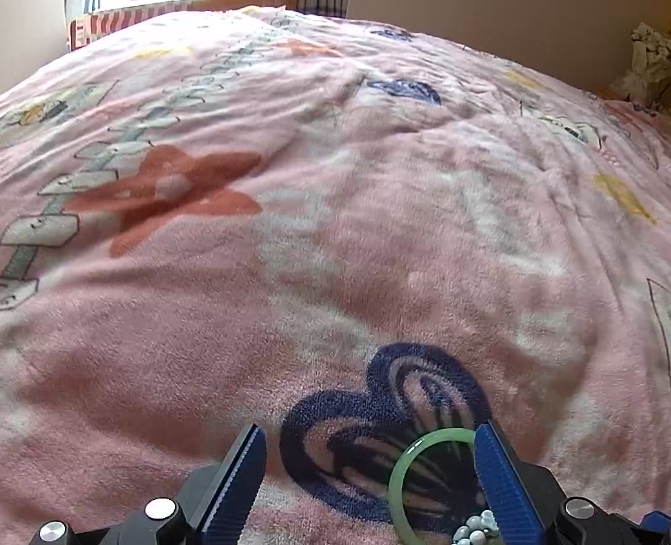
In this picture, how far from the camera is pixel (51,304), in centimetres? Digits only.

20.8

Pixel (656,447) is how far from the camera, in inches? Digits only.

7.2

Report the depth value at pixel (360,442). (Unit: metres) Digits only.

0.182

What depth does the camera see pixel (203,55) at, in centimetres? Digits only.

60.5

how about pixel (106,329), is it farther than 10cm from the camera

Yes

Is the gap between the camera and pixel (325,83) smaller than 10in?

No

